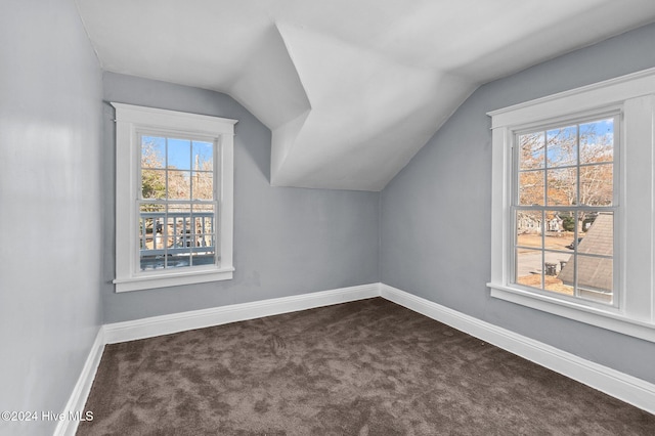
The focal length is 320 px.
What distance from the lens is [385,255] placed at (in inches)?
175

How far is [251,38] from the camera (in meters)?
2.40

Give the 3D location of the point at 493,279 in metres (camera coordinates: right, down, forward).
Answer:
(1.57, 0.58, 3.03)

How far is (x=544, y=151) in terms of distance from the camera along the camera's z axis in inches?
108

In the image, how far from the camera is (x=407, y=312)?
151 inches

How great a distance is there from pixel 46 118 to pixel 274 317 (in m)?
2.80

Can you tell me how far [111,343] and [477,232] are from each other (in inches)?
143

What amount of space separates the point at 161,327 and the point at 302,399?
5.90 ft

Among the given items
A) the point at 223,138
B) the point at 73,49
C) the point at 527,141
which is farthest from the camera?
the point at 223,138

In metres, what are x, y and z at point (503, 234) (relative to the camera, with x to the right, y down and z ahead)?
(1.62, 0.16, 2.96)

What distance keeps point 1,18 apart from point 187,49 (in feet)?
5.53

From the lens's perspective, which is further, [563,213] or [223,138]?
[223,138]

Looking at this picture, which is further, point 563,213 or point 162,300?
point 162,300

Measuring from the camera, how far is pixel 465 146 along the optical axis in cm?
332

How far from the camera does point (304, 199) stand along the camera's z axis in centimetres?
399

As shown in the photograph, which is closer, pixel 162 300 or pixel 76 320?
pixel 76 320

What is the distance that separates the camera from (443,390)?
2252mm

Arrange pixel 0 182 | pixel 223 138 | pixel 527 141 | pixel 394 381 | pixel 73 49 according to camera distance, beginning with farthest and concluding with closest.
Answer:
1. pixel 223 138
2. pixel 527 141
3. pixel 394 381
4. pixel 73 49
5. pixel 0 182

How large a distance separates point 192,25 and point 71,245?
1.64m

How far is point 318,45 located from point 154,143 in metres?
1.95

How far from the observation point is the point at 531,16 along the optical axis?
209cm

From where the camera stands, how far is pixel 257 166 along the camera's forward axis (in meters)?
3.63

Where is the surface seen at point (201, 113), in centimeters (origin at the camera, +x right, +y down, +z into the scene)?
(-131, -109, 332)
